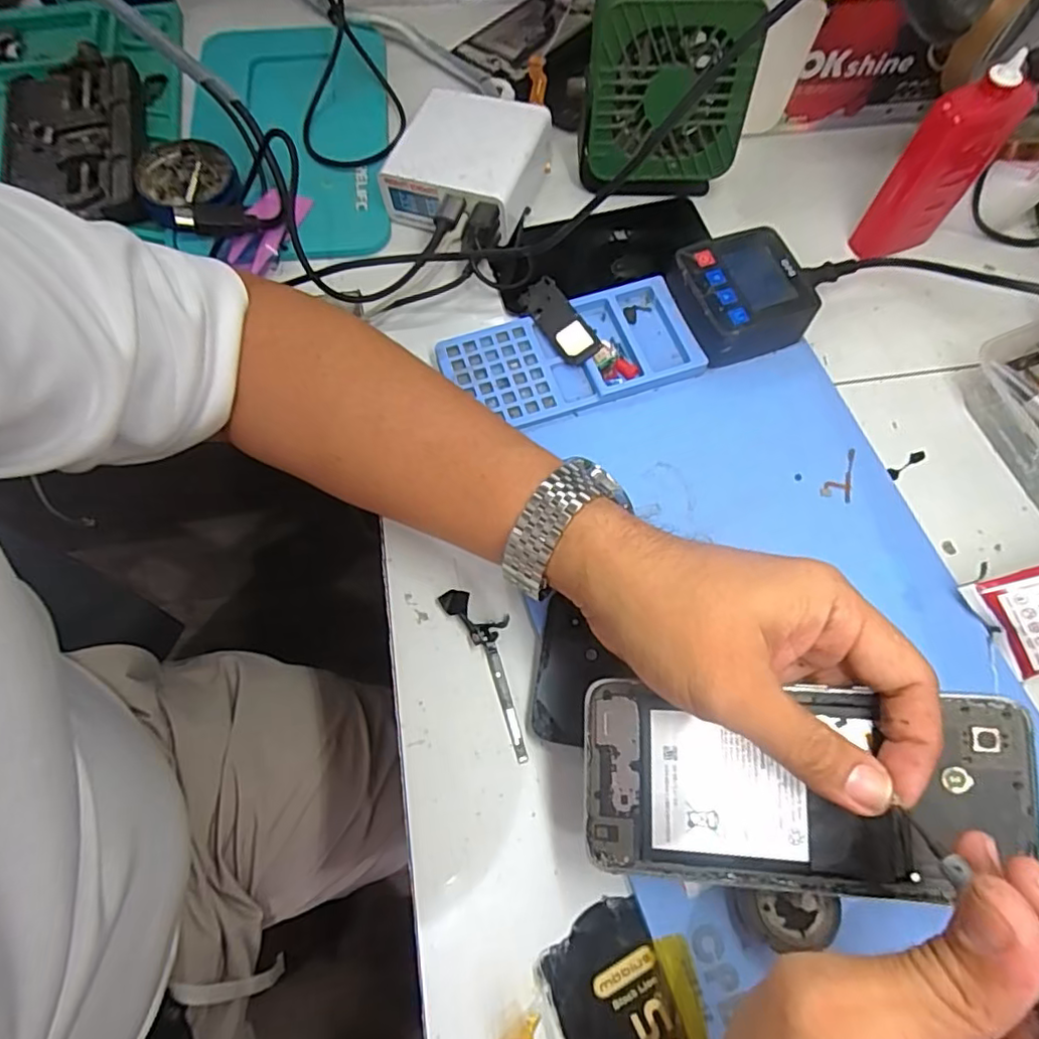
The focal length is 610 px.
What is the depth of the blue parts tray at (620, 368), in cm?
36.4
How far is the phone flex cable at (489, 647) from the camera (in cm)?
30.9
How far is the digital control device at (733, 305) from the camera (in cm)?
37.0
